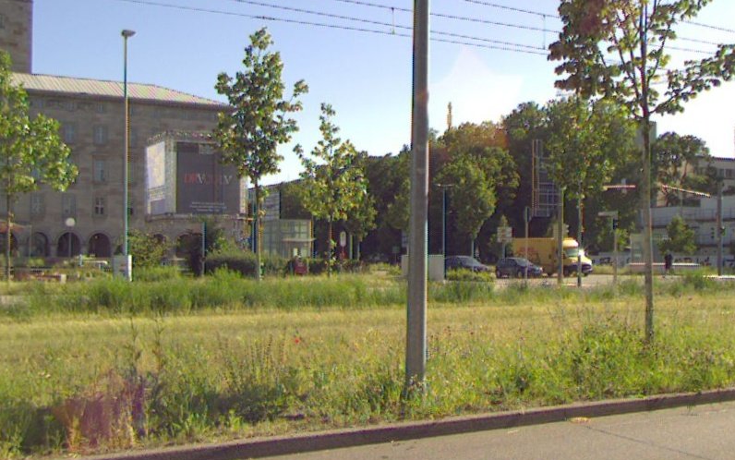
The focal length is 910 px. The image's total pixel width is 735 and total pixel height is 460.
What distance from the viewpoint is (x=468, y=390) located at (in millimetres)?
7879

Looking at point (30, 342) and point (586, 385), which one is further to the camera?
point (30, 342)

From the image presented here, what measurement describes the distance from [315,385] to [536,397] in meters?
1.99

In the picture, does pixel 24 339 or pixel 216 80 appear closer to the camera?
pixel 24 339

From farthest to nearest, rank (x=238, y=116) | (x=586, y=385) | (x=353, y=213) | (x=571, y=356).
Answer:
1. (x=353, y=213)
2. (x=238, y=116)
3. (x=571, y=356)
4. (x=586, y=385)

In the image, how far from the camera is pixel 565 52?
36.0 ft

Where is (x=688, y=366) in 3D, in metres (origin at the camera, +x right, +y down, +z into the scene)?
(3.17, 1.30, 9.14)

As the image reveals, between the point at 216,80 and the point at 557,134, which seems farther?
the point at 557,134

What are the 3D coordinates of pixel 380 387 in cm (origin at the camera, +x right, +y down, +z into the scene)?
(10, 126, 759)

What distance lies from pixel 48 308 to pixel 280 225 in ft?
181

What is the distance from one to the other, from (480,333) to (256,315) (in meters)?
4.20

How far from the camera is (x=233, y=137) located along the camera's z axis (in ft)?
64.9

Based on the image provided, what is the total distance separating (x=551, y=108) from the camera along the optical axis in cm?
2584

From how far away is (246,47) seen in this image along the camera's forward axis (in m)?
19.9

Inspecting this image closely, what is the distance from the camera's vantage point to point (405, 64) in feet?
25.5

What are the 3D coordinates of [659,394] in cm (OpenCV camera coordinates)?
(263, 143, 833)

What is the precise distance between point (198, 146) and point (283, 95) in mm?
36983

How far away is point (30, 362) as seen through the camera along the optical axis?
919 centimetres

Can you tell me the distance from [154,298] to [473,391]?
10.4 m

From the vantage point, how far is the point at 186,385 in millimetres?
7864

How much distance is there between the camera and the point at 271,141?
2030 centimetres

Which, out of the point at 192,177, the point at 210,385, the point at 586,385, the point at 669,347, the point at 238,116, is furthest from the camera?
the point at 192,177

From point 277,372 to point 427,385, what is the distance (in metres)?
1.34
